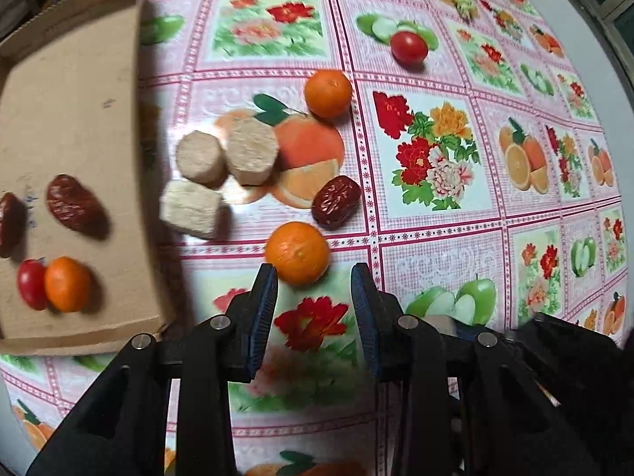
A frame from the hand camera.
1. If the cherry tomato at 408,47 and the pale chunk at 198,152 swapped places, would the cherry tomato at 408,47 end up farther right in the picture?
no
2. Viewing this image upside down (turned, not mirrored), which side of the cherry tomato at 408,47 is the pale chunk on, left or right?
right
